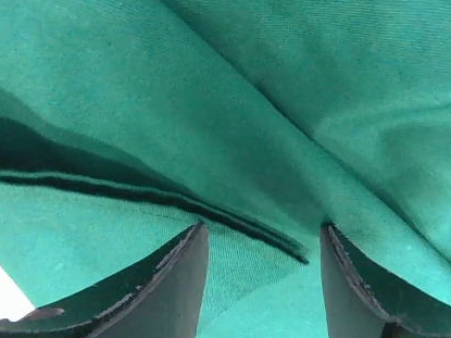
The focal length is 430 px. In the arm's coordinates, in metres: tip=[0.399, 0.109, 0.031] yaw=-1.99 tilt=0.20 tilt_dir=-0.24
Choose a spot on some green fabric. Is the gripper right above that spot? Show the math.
Green fabric: at (410, 84)
Spot straight below the gripper: (267, 212)
Error right in the picture: about 0.043 m
Error up in the picture: about 0.051 m
Picture right, in the arm's axes = (cos(yaw), sin(yaw)) = (cos(-1.99), sin(-1.99)) = (-0.407, -0.913)
Picture up, in the arm's axes = (-sin(yaw), cos(yaw)) = (0.913, -0.407)
Move = error right * picture right + error up * picture up = 0.043 * (-0.407, -0.913) + 0.051 * (0.913, -0.407) = (0.029, -0.060) m
Goal = tip + move = (0.399, 0.109) + (0.029, -0.060) = (0.428, 0.049) m
Distance to move = sqrt(0.029^2 + (-0.060)^2) = 0.067 m
Lined up (within 0.02 m)? 0.067 >= 0.02, so no
